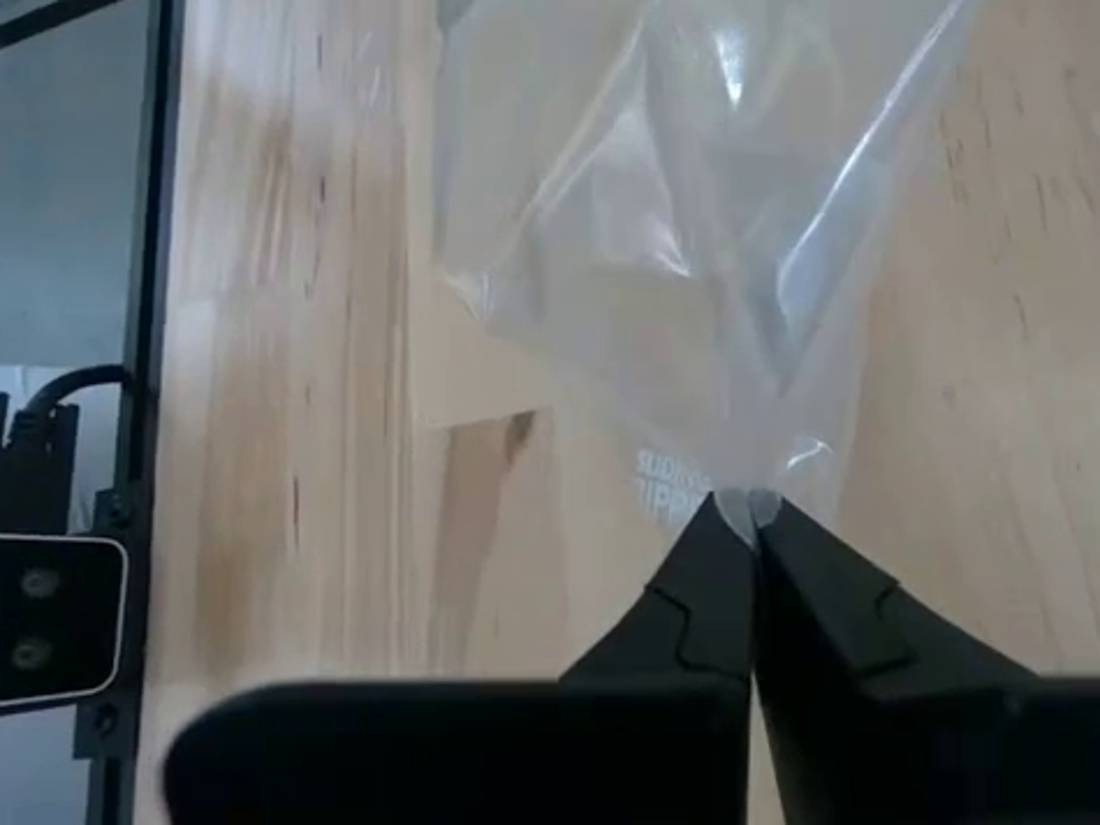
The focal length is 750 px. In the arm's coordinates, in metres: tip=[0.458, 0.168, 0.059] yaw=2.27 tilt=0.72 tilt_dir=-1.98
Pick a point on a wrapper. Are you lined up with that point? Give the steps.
Wrapper: pixel (693, 223)
Where the gripper would land, going straight down: (813, 560)
Offset right in the image ≈ -0.023 m
Offset up in the image ≈ 0.080 m
Image right, in the arm's axes = (cos(yaw), sin(yaw)) = (cos(2.27), sin(2.27)) = (-0.644, 0.765)
Image up, in the arm's axes = (-sin(yaw), cos(yaw)) = (-0.765, -0.644)
Move = offset right * image right + offset up * image up = -0.023 * (-0.644, 0.765) + 0.080 * (-0.765, -0.644) = (-0.046, -0.069) m
Goal = tip + move = (0.458, 0.168) + (-0.046, -0.069) = (0.412, 0.099) m
Distance to move = sqrt((-0.046)^2 + (-0.069)^2) = 0.083 m
Lined up (within 0.02 m)? 0.083 >= 0.02, so no
